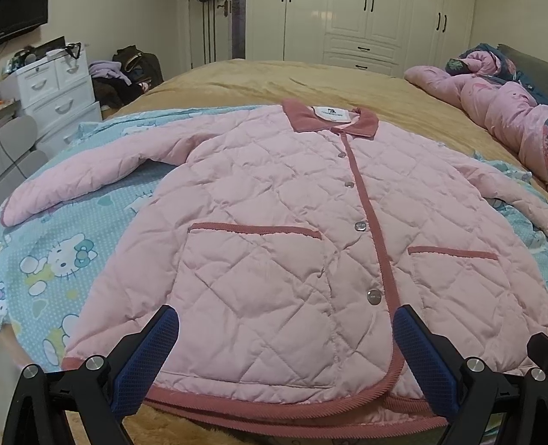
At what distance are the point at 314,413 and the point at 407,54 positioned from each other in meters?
2.98

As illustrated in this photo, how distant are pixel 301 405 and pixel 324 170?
1.088 feet

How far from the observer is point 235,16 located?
210.7cm

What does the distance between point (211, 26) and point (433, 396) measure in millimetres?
3381

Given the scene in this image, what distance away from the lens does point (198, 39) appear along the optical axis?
101.58 inches

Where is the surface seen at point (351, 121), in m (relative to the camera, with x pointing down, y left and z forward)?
(-0.243, -0.183, 0.579)

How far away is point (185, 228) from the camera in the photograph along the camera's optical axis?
0.28 meters

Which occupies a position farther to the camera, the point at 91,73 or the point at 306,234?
the point at 91,73

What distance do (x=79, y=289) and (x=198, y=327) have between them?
0.559 feet

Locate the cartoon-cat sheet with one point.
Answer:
(41, 264)

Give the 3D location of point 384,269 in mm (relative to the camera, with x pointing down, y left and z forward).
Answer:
(47, -112, 247)

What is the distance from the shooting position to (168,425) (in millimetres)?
143

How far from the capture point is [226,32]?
92.22 inches

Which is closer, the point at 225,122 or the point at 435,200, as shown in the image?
the point at 435,200

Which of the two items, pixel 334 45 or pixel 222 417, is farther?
pixel 334 45

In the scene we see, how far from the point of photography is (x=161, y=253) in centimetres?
24.5

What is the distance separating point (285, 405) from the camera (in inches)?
6.29

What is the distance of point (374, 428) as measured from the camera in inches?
5.78

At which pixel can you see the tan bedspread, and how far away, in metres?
[370, 80], 1.240 metres
